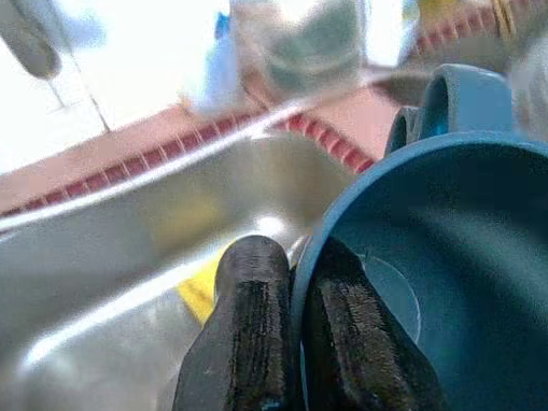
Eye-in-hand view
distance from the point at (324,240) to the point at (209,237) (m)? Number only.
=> 0.402
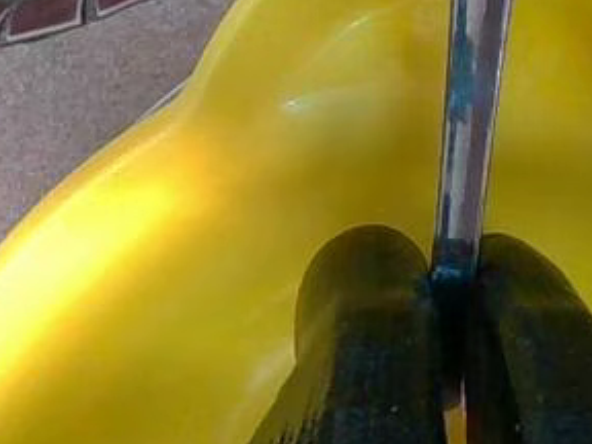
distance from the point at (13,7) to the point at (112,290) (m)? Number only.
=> 0.098
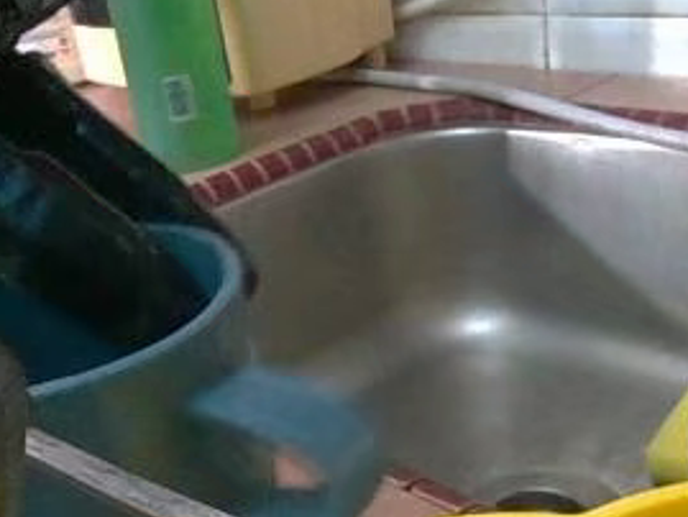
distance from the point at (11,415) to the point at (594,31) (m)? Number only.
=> 0.625
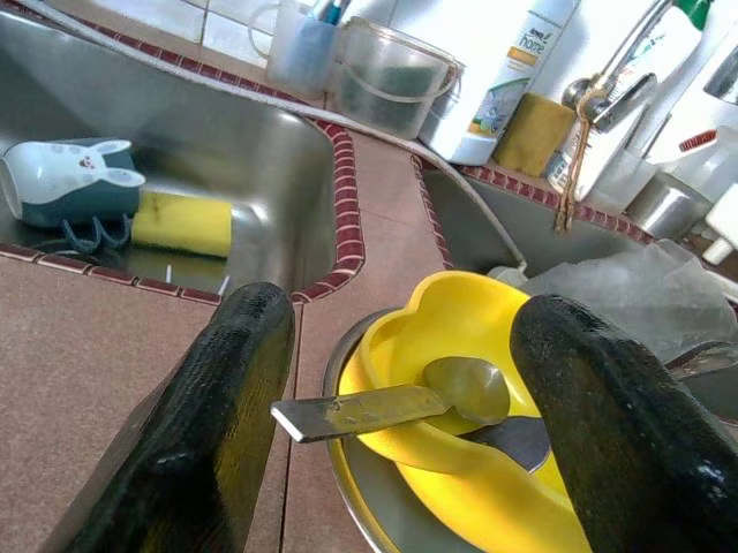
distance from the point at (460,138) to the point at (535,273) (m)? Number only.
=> 0.231
